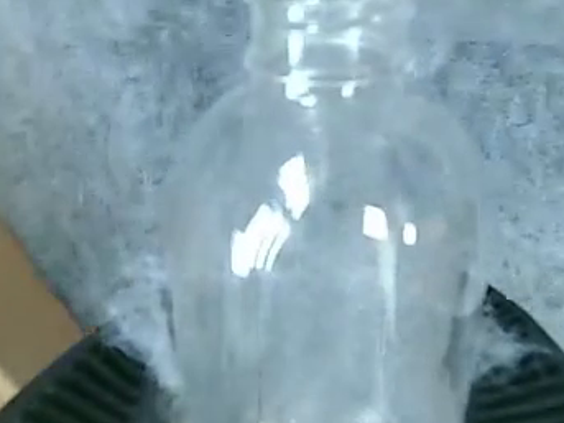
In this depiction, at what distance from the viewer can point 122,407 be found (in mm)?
99

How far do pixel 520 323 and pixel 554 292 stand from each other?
96 mm

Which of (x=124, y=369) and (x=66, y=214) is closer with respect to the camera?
(x=124, y=369)

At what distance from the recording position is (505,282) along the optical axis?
0.652 ft

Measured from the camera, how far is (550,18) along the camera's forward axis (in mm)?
169

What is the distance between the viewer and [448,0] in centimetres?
16.8

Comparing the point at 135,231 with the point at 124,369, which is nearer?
the point at 124,369

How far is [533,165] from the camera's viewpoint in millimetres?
185

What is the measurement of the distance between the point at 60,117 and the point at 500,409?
0.430 feet

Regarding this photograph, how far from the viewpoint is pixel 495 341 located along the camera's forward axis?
0.106 m

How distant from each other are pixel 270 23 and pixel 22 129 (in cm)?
6.9

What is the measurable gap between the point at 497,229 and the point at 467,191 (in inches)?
0.54

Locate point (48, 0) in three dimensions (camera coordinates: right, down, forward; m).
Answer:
(-0.055, -0.049, 0.170)

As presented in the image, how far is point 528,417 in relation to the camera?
92 mm

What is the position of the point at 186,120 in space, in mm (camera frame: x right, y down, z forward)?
(-24, -22, 182)

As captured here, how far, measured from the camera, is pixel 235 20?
17.1 cm

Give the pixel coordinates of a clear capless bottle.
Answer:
[319, 293]
